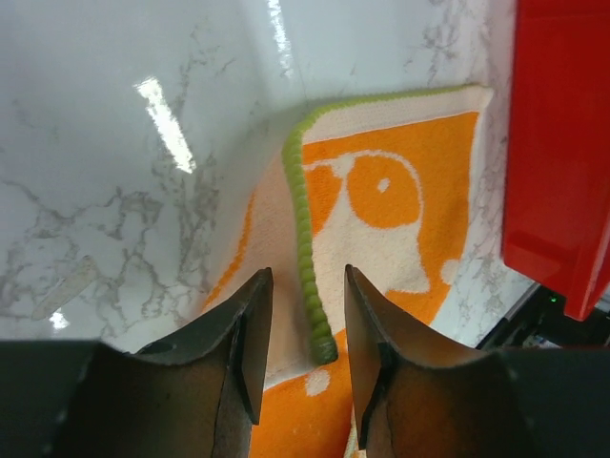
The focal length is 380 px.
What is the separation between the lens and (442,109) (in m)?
0.21

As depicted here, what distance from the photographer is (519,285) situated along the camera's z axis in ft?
1.38

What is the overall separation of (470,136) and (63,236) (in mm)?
228

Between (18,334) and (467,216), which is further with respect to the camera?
(467,216)

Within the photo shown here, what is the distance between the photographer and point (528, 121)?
25.6 centimetres

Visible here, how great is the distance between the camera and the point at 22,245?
113 millimetres

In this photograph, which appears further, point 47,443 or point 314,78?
point 314,78

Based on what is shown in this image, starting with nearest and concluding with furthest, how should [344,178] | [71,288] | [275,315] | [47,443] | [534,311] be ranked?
[47,443] → [71,288] → [275,315] → [344,178] → [534,311]

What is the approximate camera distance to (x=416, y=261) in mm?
248

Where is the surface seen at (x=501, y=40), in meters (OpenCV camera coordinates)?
(0.119, -0.118, 0.230)

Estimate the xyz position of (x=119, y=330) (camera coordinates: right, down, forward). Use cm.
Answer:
(-7.3, 3.8, 14.2)

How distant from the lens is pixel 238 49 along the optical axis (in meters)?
0.13

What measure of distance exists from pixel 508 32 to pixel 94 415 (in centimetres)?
28.2

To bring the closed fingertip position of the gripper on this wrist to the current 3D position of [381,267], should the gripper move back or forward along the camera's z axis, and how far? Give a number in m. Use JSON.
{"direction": "forward", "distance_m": 0.080}

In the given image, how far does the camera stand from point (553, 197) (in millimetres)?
268

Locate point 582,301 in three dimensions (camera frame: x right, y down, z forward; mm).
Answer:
(212, 55, 288)

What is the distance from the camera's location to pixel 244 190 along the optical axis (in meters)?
0.15

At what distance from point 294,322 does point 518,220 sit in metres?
0.24

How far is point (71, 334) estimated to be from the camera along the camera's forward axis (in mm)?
131

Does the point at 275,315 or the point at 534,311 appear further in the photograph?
the point at 534,311

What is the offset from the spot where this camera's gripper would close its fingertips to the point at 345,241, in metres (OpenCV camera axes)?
(0.020, -0.013, 0.050)

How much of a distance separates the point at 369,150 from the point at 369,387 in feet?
0.42

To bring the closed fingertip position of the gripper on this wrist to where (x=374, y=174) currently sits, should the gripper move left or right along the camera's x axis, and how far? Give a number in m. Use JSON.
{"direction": "right", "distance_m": 0.035}

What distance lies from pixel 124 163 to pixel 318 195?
3.28 inches

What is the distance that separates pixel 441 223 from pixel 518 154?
89 mm

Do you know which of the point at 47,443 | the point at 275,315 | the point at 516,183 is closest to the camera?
the point at 47,443

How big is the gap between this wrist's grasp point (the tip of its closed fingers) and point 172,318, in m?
0.06
